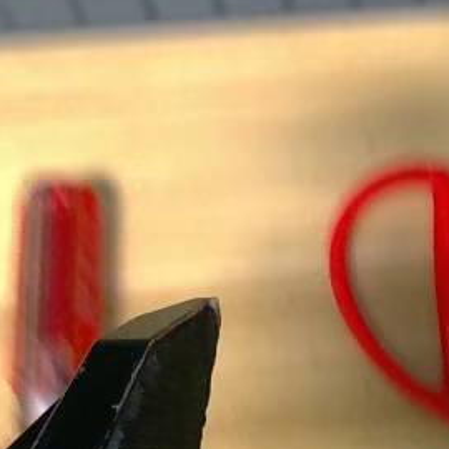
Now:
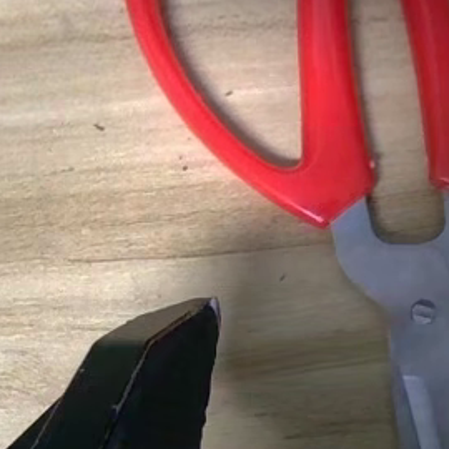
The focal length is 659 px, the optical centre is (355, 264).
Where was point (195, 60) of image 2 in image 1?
[375, 319]
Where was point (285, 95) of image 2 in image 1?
[427, 342]
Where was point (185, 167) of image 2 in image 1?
[367, 389]
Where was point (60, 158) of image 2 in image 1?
[288, 383]
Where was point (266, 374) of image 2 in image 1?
out of view
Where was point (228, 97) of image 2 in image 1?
[391, 343]
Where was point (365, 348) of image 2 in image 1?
out of view
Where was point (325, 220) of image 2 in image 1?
out of view
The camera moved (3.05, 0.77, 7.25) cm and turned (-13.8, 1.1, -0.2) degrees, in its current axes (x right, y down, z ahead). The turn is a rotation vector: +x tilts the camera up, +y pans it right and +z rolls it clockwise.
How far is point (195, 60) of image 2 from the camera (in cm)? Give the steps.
Same point in image 1: (375, 319)
Lens distortion: small
Corrected for the turn = (375, 319) rotated by (13.8, -1.1, 0.2) degrees = (362, 159)
Parallax in x = 362 - 195 = 167 px
Pixels from centre = 362 - 355 = 7 px
Depth = (focal length * move right - pixels from centre * move ahead) / parallax = (659 * 3.05 - 7 * 7.25) / 167 = (2009.95 - 50.75) / 167 = 1959.2 / 167 = 11.7 cm
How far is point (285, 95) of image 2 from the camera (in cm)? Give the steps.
Same point in image 1: (427, 342)
Lens distortion: small
Corrected for the turn = (427, 342) rotated by (13.8, -1.1, 0.2) degrees = (414, 183)
Parallax in x = 414 - 285 = 129 px
Pixels from centre = 414 - 355 = 59 px
Depth = (focal length * move right - pixels from centre * move ahead) / parallax = (659 * 3.05 - 59 * 7.25) / 129 = (2009.95 - 427.75) / 129 = 1582.2 / 129 = 12.3 cm
